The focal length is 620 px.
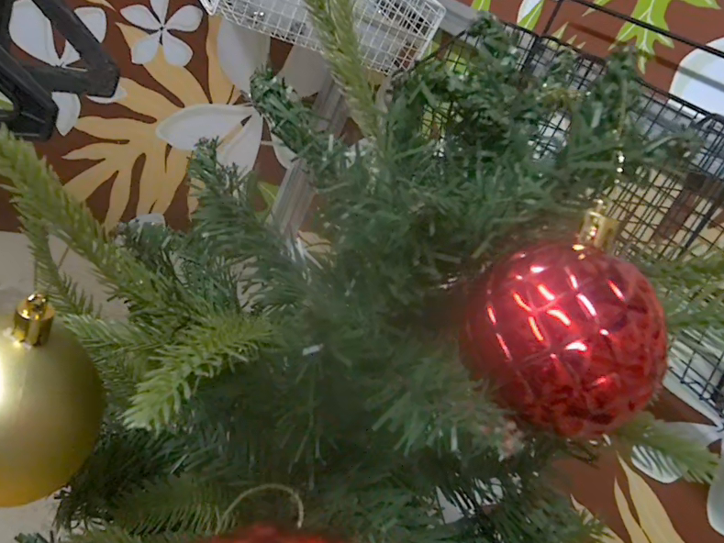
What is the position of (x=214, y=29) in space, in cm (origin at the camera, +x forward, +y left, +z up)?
(75.5, 18.6, 27.7)

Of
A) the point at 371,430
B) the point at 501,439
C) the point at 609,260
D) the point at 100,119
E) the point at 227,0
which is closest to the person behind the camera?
the point at 501,439

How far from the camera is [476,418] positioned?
167 mm

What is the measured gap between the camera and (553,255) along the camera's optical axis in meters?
0.185

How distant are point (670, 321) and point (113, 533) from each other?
193 millimetres

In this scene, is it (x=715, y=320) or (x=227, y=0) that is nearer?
(x=715, y=320)

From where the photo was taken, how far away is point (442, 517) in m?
0.216

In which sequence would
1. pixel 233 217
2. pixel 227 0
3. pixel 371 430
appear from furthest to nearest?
pixel 227 0, pixel 233 217, pixel 371 430

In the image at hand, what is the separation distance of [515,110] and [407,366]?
92mm

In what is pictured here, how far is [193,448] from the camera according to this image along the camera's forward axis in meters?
0.261

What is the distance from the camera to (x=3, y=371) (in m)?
0.165

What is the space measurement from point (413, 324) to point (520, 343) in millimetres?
48

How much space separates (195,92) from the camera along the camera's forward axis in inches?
30.84

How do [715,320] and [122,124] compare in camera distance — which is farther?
[122,124]

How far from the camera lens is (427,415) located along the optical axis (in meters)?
0.183

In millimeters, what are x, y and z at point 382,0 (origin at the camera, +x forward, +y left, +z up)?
(783, -17, 306)

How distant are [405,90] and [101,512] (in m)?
0.182

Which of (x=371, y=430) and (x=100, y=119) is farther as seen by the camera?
(x=100, y=119)

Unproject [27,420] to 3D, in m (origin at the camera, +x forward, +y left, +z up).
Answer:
(0.166, 0.099, -0.041)

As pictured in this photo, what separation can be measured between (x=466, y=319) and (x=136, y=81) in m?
0.662

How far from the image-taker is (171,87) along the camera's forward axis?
763 millimetres

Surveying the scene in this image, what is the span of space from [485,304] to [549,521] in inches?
3.12

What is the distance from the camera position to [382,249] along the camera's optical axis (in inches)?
8.90
